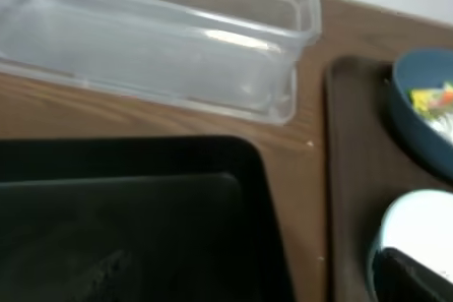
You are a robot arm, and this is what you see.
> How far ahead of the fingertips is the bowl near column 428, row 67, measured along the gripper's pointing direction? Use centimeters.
Around 32.4 cm.
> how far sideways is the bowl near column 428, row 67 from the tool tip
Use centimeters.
20.9 cm to the right.
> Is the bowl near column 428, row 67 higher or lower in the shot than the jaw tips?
Higher.
